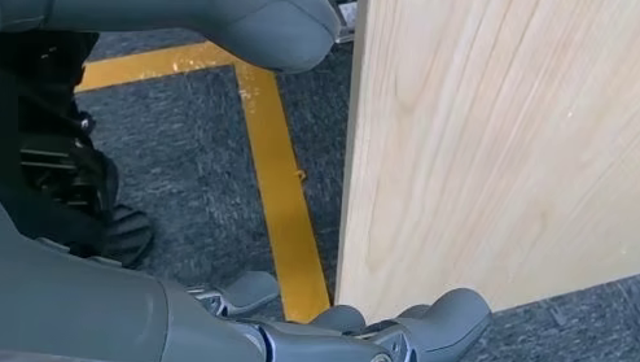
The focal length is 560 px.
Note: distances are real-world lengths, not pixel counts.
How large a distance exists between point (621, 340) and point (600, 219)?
0.907ft

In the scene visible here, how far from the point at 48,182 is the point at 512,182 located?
323mm

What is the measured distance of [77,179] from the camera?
0.360 meters

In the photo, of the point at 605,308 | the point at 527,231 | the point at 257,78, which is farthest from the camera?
the point at 257,78

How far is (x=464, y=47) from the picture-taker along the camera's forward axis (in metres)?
0.275

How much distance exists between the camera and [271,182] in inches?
33.34

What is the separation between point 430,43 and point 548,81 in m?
0.094

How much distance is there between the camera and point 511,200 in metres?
0.448

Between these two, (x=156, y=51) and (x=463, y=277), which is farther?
(x=156, y=51)

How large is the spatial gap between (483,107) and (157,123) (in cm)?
68.3

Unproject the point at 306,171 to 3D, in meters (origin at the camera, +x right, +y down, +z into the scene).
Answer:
(-0.020, -0.014, 0.855)

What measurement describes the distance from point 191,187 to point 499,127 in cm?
58.5

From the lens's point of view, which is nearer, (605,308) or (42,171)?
(42,171)

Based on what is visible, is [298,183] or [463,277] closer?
[463,277]

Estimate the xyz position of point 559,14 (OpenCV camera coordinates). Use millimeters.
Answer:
(119, -82, 270)

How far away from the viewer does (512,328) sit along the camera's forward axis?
730 mm

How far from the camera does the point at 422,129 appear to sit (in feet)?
1.082

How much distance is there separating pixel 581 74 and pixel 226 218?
0.588 metres

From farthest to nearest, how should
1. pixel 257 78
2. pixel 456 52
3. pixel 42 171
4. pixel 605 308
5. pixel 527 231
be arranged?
pixel 257 78, pixel 605 308, pixel 527 231, pixel 42 171, pixel 456 52

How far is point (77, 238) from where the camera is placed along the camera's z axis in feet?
1.119

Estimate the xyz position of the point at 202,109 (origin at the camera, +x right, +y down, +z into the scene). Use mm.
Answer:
(-191, -117, 917)

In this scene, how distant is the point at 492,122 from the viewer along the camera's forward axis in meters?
0.342

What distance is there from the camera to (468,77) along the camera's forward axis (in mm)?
297
